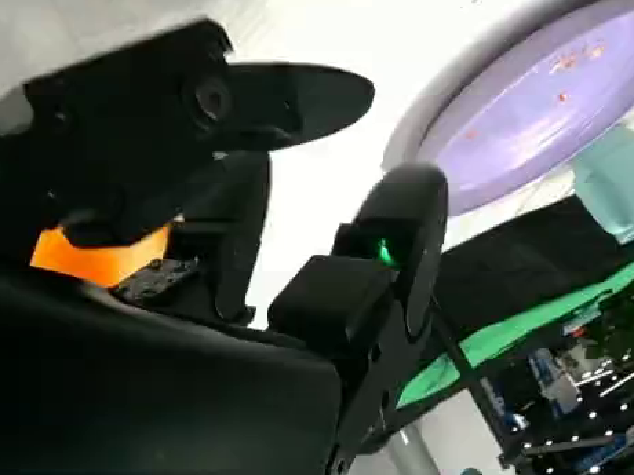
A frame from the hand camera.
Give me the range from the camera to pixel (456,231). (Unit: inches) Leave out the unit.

21.8

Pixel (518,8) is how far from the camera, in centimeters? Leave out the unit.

24.9

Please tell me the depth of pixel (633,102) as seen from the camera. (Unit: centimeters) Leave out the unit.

36.9

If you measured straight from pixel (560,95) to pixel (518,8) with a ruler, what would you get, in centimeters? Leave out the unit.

12.8

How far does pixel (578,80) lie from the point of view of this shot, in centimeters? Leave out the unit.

34.5

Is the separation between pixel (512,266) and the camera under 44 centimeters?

no

